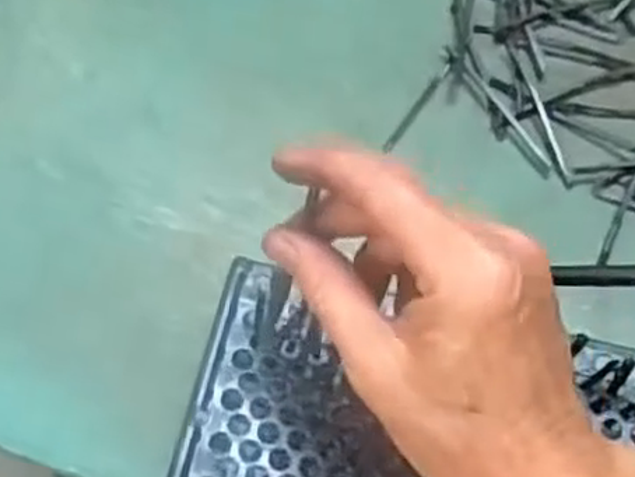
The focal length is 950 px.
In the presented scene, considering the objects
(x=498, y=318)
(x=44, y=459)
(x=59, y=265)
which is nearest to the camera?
(x=498, y=318)

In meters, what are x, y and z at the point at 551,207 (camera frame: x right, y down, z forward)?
(0.126, -0.017, 0.519)

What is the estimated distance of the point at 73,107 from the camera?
529mm

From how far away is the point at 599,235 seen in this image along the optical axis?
0.513 meters

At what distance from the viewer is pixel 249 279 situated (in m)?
0.392

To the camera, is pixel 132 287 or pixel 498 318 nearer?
pixel 498 318

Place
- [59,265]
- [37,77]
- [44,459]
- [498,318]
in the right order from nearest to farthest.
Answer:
1. [498,318]
2. [44,459]
3. [59,265]
4. [37,77]

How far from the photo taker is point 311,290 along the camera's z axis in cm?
31.0

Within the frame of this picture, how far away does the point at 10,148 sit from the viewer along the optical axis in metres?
0.511

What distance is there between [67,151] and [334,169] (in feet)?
0.869

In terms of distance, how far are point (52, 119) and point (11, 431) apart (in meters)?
0.179

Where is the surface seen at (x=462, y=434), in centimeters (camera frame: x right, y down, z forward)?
(4.1, 5.6, 27.6)

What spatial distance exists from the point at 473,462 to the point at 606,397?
0.403ft

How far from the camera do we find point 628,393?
380 mm

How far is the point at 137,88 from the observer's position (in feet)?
1.765

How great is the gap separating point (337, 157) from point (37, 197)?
25.8 centimetres

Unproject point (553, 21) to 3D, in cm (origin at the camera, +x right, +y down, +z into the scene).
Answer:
(14.1, -13.0, 57.7)

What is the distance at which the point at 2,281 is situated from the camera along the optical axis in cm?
47.6

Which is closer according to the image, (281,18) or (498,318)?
(498,318)

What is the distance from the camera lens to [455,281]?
0.272 metres

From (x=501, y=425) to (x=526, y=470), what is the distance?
0.015 metres

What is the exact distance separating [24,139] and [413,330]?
0.307m

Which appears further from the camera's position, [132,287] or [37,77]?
[37,77]
